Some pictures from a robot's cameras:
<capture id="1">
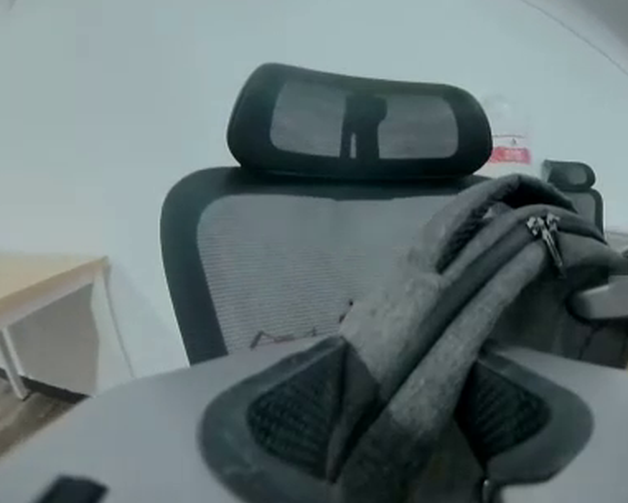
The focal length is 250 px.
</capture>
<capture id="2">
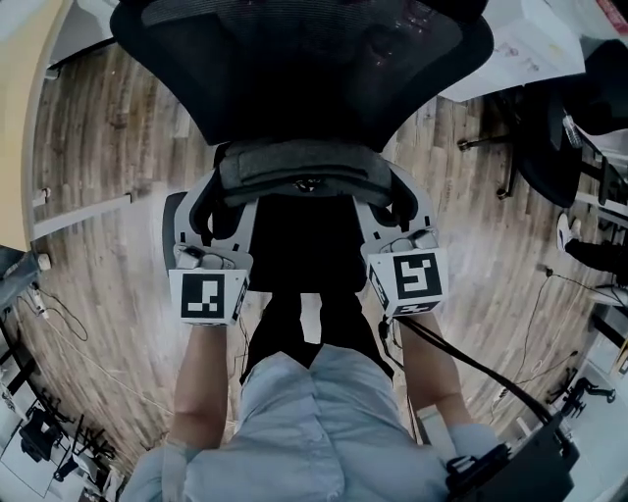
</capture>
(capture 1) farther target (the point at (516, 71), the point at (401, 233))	the point at (516, 71)
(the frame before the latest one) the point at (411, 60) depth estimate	72 centimetres
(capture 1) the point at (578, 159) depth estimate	80 centimetres
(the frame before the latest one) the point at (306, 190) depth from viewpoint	31 centimetres
